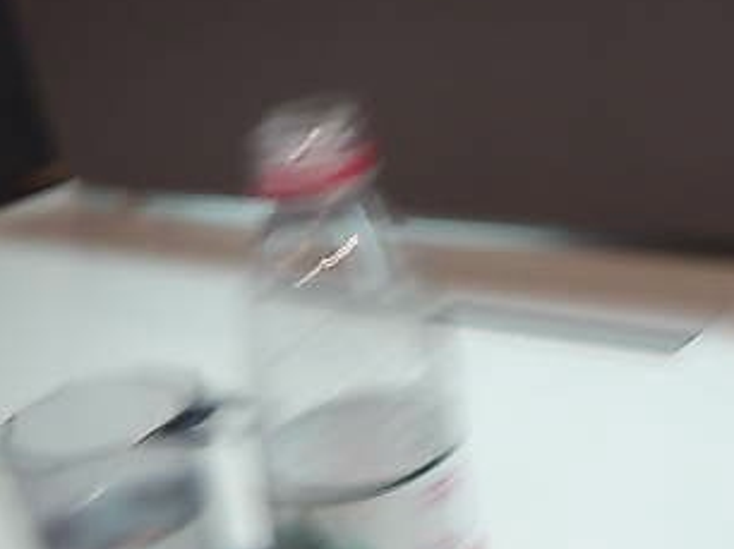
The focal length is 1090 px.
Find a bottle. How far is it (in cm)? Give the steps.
Location: (375, 521)
Endpoints: (265, 434), (454, 403)
Apparent size = √((454 - 265)² + (434 - 403)²) = 192 px
Actual size ≈ 5.6 cm
Depth = focal length × actual size / apparent size = 1090 × 5.6 / 192 = 31.8 cm
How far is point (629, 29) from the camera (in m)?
0.727
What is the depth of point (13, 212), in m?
1.240
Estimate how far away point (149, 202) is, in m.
1.178
